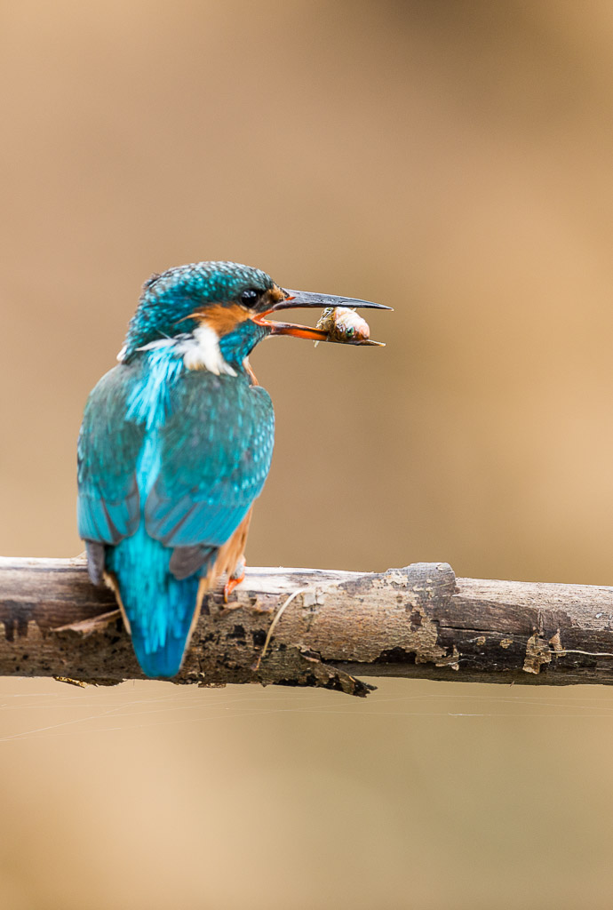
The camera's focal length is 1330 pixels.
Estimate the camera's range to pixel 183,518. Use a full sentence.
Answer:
Looking through the camera, pixel 183,518 is about 37 centimetres away.
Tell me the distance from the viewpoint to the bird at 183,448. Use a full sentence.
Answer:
Looking through the camera, the bird at 183,448 is about 38 centimetres away.
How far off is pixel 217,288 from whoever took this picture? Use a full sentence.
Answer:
Pixel 217,288 is at a depth of 41 centimetres.
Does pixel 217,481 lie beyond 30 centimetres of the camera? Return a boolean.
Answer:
true
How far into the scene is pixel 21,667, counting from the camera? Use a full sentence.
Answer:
In this image, the depth of pixel 21,667 is roughly 38 centimetres.
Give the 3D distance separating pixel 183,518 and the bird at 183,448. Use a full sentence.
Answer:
Measured point to point, pixel 183,518 and the bird at 183,448 are 2 centimetres apart.
